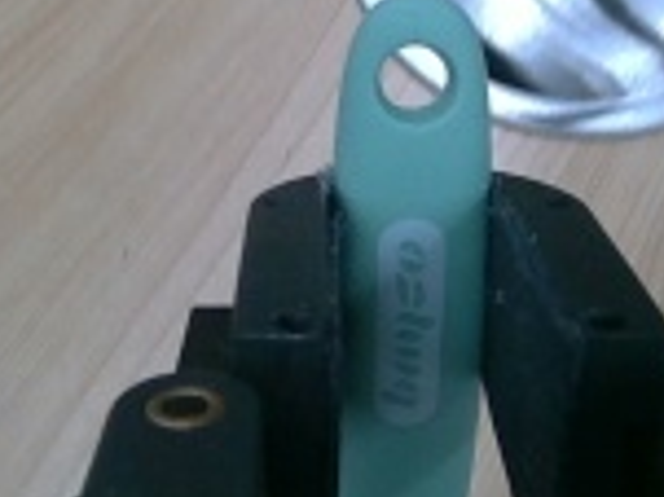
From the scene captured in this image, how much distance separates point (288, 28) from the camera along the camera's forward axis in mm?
296

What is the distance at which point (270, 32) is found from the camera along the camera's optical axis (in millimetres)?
296

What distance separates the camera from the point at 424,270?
0.102 m

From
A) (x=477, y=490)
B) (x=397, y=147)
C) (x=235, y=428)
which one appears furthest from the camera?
(x=477, y=490)

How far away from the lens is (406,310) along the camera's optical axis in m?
0.105

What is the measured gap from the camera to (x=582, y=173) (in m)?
0.274

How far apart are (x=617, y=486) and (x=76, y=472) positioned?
21.7cm

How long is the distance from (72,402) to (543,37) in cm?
17.4

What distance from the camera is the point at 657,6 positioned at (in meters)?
0.280

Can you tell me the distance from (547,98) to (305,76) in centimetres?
7.3

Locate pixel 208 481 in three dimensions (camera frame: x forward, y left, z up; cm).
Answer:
(6.4, 0.8, -1.6)

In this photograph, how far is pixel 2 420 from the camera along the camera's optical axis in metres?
0.276

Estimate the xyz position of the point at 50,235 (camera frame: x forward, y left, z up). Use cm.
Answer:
(28.8, 8.5, 0.4)

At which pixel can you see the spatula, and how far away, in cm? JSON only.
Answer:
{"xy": [402, 336], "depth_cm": 10.6}

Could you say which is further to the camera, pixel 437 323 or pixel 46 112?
pixel 46 112

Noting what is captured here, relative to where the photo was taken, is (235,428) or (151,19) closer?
(235,428)

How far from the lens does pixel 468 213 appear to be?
0.331 ft

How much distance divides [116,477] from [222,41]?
247mm
